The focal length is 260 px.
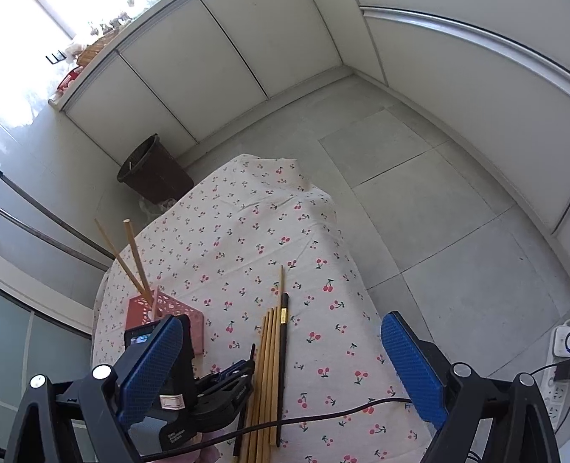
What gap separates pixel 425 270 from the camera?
520 millimetres

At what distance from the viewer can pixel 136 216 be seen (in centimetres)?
112.0

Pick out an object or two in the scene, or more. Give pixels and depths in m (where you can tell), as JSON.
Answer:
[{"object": "plug", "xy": [563, 373]}, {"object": "tiled floor", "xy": [436, 220], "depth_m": 0.568}, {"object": "dark bin", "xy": [151, 174], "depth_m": 0.962}, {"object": "holder", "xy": [197, 330], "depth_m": 0.363}]

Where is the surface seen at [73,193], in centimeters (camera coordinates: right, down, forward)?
(-85.2, -16.8, 79.4)

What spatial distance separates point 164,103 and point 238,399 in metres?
1.207

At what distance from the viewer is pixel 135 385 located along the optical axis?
0.063 m

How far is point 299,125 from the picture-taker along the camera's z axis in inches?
41.65

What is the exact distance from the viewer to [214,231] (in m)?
0.470

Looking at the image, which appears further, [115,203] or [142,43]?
[115,203]

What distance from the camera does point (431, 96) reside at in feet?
1.895

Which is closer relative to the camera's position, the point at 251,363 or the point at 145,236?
the point at 251,363

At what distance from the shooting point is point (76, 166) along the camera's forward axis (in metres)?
0.852

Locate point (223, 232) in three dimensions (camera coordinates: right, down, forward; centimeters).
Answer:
(-10.8, 0.1, 45.3)

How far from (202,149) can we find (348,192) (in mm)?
847

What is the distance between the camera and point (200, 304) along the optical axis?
40.2 cm

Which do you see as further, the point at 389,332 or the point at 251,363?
the point at 251,363

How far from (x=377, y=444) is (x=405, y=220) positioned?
52.9 centimetres

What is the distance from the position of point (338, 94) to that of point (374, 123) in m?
0.330
